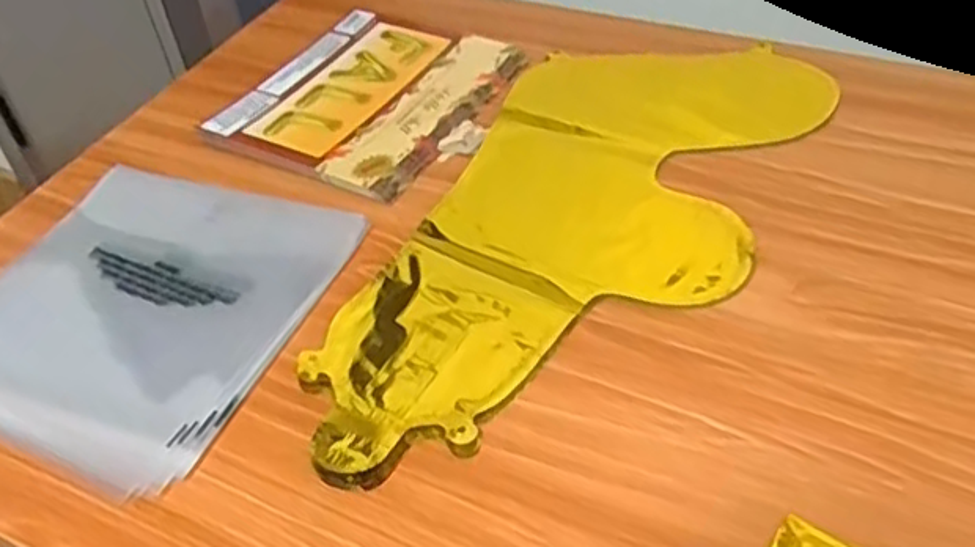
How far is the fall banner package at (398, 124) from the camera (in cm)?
65.6
